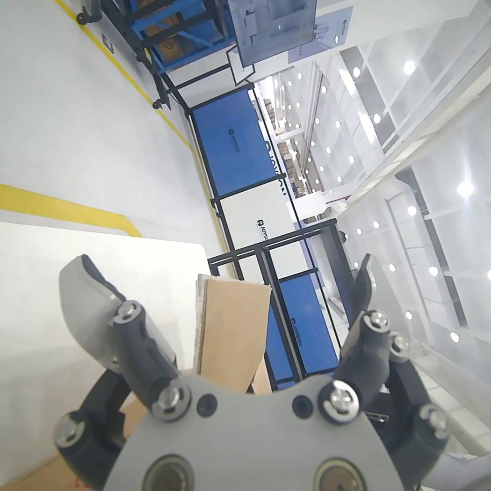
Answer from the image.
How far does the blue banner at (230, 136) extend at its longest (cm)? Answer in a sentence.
At its longest, the blue banner at (230, 136) measures roughly 133.9 cm.
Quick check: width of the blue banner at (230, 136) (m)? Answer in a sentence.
The blue banner at (230, 136) is approximately 0.840 m in width.
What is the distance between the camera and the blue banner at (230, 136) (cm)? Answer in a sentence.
The range from the camera to the blue banner at (230, 136) is 313.5 cm.
